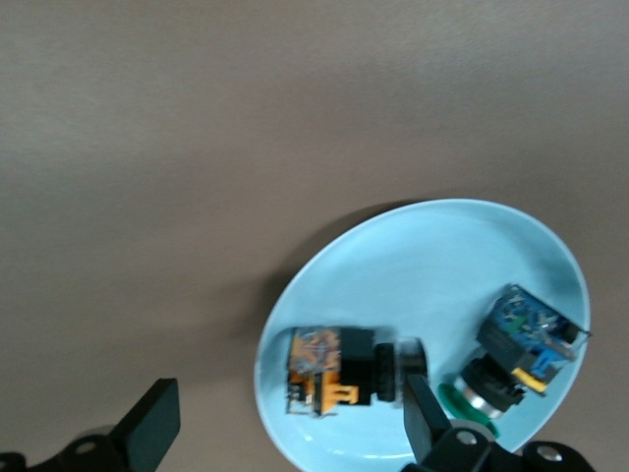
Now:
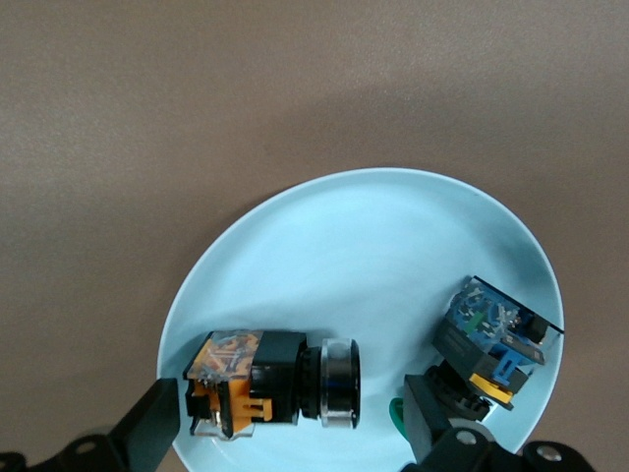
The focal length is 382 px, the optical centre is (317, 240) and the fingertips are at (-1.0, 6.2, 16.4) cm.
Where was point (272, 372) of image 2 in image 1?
[358, 365]
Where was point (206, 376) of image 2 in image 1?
[303, 367]
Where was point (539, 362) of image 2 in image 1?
[569, 359]
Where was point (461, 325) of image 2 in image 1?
[503, 327]
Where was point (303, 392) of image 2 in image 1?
[381, 381]
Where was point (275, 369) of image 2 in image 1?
[360, 362]
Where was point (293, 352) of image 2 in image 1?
[371, 348]
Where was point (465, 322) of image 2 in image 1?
[507, 323]
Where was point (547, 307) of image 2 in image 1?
[576, 312]
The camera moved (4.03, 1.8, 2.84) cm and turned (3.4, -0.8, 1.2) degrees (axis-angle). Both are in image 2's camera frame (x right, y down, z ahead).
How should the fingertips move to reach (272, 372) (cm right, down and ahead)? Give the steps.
Same point in image 1: (358, 365)
Lens distortion: small
With the camera's turn undone = (358, 365) rotated by (-3.4, 0.8, -1.2) degrees = (367, 390)
Shift in x = 367 − 272 = 95 px
Pixels from centre = 367 − 317 = 50 px
Depth = (focal length × move right − pixels from centre × move ahead) ÷ shift = (382 × 4.03 − 50 × 2.84) ÷ 95 = (1539.46 − 142) ÷ 95 = 1397.46 ÷ 95 = 14.7 cm
Right of the camera = (x − centre x) × depth ÷ focal length = (272 − 317) × 14.7 ÷ 382 = -1.7 cm
Down from the camera = (y − centre y) × depth ÷ focal length = (372 − 240) × 14.7 ÷ 382 = 5.1 cm
Offset = (right, down, depth) − fingertips = (-1.7, 5.1, 14.7) − (-1.0, 6.2, 16.4) = (-0.7, -1.1, -1.7) cm
Between the fingers? maybe
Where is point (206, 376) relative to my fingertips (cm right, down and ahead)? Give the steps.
Same point in image 1: (303, 367)
Lens distortion: small
With the camera's turn undone = (303, 367) rotated by (-3.4, 0.8, -1.2) degrees = (311, 393)
Shift in x = 311 − 206 = 105 px
Pixels from centre = 311 − 317 = -6 px
Depth = (focal length × move right − pixels from centre × move ahead) ÷ shift = (382 × 4.03 − (-6) × 2.84) ÷ 105 = (1539.46 − (-17.04)) ÷ 105 = 1556.5 ÷ 105 = 14.8 cm
Right of the camera = (x − centre x) × depth ÷ focal length = (206 − 317) × 14.8 ÷ 382 = -4.3 cm
Down from the camera = (y − centre y) × depth ÷ focal length = (376 − 240) × 14.8 ÷ 382 = 5.3 cm
Offset = (right, down, depth) − fingertips = (-4.3, 5.3, 14.8) − (-1.0, 6.2, 16.4) = (-3.3, -0.9, -1.6) cm
Between the fingers? maybe
